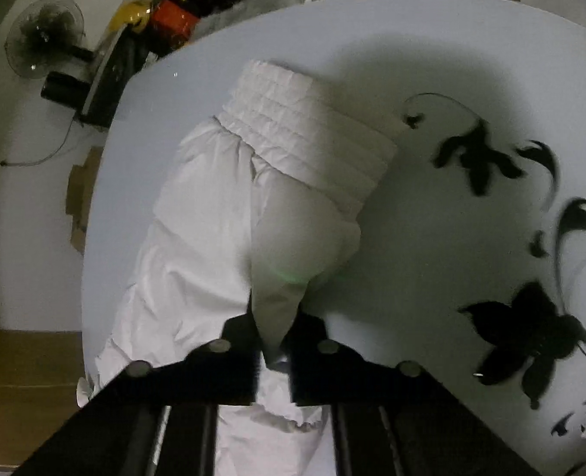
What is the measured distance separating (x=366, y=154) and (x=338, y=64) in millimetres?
69

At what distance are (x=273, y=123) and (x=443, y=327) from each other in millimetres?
143

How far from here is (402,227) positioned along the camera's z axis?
0.376 ft

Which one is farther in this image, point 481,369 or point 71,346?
point 71,346

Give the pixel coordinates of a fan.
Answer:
(45, 36)

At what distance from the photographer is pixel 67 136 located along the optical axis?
3.326 feet

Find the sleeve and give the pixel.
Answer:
(208, 245)

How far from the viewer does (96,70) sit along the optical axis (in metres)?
0.750

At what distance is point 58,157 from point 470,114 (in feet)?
5.701

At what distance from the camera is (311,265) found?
0.394 ft

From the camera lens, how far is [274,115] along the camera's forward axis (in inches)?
5.85

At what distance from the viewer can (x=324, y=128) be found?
131 millimetres

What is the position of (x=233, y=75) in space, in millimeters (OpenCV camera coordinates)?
(-47, -135, 187)

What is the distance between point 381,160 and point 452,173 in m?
0.036

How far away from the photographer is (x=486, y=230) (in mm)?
93

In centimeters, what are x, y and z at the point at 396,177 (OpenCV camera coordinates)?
(5.0, -2.8, 11.8)

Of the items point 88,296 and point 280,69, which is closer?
point 280,69

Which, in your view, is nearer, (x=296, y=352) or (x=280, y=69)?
(x=296, y=352)

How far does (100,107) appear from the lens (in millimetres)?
842
